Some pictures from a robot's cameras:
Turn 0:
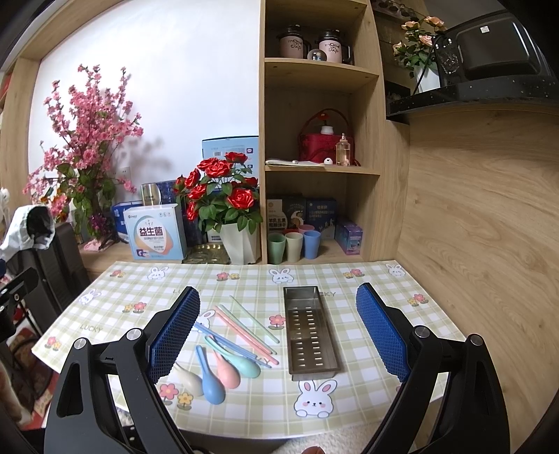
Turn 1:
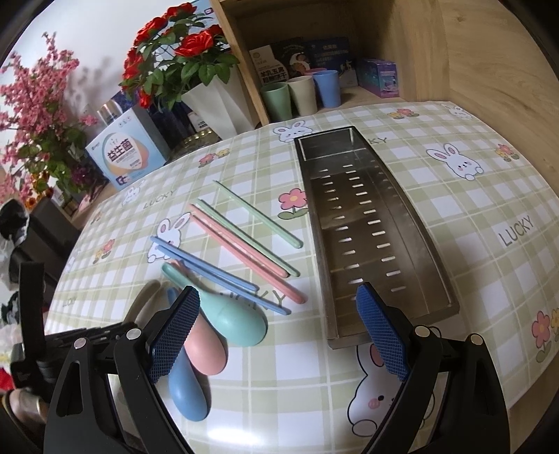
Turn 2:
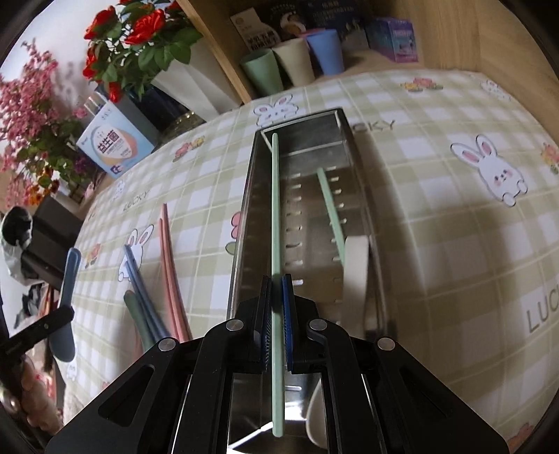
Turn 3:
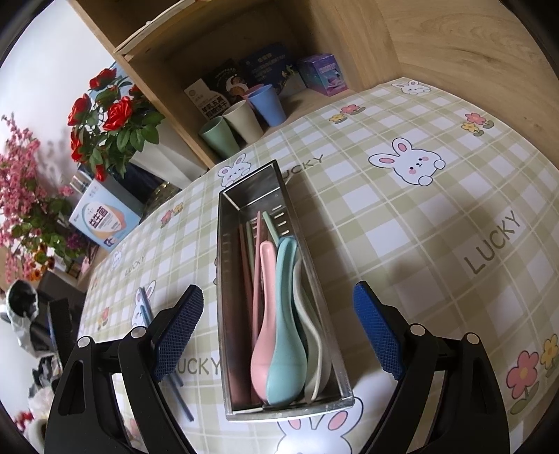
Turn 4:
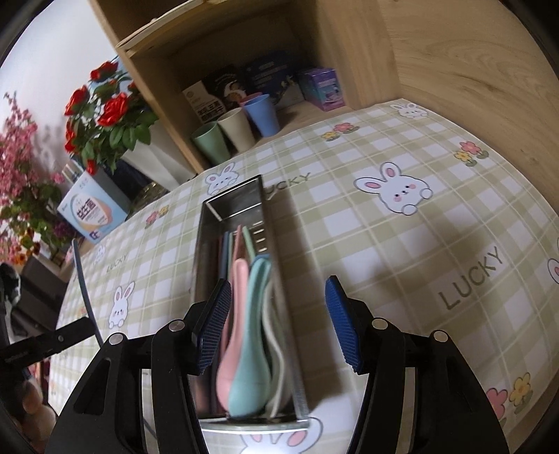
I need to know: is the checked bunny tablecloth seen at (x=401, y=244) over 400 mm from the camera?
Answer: no
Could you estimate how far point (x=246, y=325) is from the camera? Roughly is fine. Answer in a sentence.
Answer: Seen from the camera, point (x=246, y=325) lies at a depth of 174 mm.
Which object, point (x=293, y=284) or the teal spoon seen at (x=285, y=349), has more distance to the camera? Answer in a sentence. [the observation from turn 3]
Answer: Between point (x=293, y=284) and the teal spoon seen at (x=285, y=349), the one lying at greater depth is point (x=293, y=284).
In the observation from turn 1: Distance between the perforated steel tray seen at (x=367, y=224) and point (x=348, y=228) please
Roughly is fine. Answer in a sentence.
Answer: The distance of the perforated steel tray seen at (x=367, y=224) from point (x=348, y=228) is about 22 mm.
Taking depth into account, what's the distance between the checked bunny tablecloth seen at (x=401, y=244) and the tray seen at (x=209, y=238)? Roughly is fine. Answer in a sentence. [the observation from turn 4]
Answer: The checked bunny tablecloth seen at (x=401, y=244) and the tray seen at (x=209, y=238) are 227 mm apart.
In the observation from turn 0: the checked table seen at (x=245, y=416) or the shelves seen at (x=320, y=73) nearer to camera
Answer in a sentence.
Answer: Comparing the checked table seen at (x=245, y=416) and the shelves seen at (x=320, y=73), the smaller distance from the camera belongs to the checked table.
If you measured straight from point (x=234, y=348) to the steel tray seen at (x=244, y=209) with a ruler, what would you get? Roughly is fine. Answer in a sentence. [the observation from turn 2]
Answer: Between point (x=234, y=348) and the steel tray seen at (x=244, y=209), the distance is 110 mm.
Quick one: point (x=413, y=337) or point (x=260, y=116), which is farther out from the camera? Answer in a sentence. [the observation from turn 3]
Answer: Out of point (x=260, y=116) and point (x=413, y=337), the one further from the camera is point (x=260, y=116).
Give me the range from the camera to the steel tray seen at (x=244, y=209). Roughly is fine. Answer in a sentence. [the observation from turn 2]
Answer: Relative to the camera, the steel tray seen at (x=244, y=209) sits at a depth of 163 mm.
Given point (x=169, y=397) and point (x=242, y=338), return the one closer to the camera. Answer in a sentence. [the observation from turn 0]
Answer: When point (x=169, y=397) and point (x=242, y=338) are compared by distance to the camera, the closer is point (x=169, y=397).
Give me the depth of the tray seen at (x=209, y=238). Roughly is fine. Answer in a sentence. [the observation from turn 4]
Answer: The image puts the tray seen at (x=209, y=238) at a depth of 272 mm.
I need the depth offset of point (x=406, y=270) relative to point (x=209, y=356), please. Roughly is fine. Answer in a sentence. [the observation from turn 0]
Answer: Seen from the camera, point (x=406, y=270) lies further off than point (x=209, y=356) by about 319 mm.
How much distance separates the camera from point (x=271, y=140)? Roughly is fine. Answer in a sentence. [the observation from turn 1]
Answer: The distance between the lens and point (x=271, y=140) is 415 mm.
